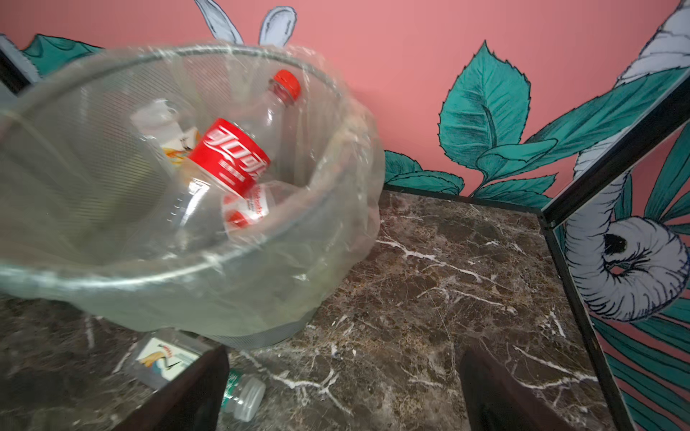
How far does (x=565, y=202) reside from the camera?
51.9 centimetres

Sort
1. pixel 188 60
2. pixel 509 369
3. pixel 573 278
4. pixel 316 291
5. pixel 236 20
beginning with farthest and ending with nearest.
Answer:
pixel 573 278
pixel 236 20
pixel 509 369
pixel 188 60
pixel 316 291

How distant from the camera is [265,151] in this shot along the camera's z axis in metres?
0.24

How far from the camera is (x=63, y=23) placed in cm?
43.4

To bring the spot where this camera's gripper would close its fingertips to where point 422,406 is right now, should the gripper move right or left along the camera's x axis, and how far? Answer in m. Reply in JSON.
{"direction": "right", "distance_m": 0.110}

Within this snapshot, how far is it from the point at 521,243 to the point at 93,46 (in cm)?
89.9

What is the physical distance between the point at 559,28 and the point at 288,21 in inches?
15.45

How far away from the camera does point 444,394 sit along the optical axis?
33.6 centimetres

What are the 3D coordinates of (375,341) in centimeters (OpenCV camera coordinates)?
(5.1, 17.0, 37.0)

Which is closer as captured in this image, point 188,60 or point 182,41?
point 188,60

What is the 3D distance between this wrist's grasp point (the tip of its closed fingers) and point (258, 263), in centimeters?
6.5

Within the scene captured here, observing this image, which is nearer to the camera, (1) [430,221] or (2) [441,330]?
(2) [441,330]

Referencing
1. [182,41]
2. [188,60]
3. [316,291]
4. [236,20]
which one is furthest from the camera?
[182,41]

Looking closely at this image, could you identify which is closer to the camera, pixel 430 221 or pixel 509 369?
pixel 509 369

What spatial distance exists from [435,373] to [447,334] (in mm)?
59

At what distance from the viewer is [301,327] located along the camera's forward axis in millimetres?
366

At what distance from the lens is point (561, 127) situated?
431mm

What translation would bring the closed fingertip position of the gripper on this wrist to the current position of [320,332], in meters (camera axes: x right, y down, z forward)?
(-0.031, 0.108, 0.279)

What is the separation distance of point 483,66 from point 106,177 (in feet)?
1.71

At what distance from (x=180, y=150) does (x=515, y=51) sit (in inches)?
18.83

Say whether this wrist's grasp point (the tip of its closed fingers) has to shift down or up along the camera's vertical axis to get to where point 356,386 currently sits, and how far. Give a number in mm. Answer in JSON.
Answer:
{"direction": "down", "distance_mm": 163}

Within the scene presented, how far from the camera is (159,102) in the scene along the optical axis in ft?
0.87

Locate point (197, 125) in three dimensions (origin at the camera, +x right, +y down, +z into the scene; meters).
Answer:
(-0.180, -0.113, 0.301)

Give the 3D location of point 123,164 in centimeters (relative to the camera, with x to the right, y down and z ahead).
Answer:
(-23.3, -5.8, 25.8)

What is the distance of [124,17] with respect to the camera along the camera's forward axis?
41.3cm

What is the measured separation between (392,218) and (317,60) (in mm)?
321

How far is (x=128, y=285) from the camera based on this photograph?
112 mm
